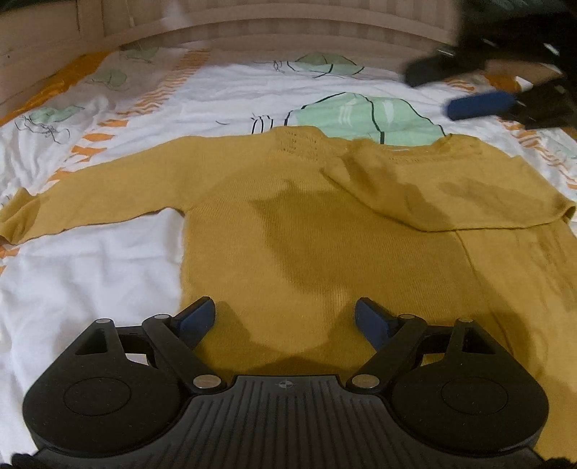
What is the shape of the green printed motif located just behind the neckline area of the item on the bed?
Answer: Rounded, leaf-like shape
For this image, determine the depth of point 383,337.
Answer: 3.8 inches
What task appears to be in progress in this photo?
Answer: A garment laid out on a bed appears to be about to be folded or arranged.
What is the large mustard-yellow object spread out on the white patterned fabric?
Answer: A long-sleeved garment
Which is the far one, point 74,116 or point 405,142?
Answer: point 74,116
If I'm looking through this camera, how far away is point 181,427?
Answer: 1.6 inches
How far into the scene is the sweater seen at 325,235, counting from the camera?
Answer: 6.8 inches
